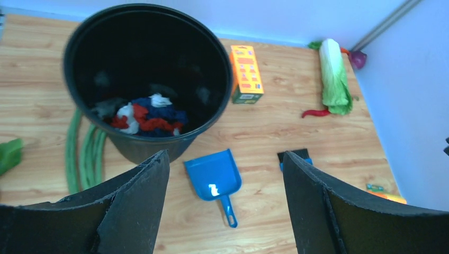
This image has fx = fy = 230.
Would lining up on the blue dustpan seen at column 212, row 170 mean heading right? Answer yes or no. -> no
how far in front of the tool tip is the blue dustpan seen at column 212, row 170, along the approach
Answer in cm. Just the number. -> 20.2
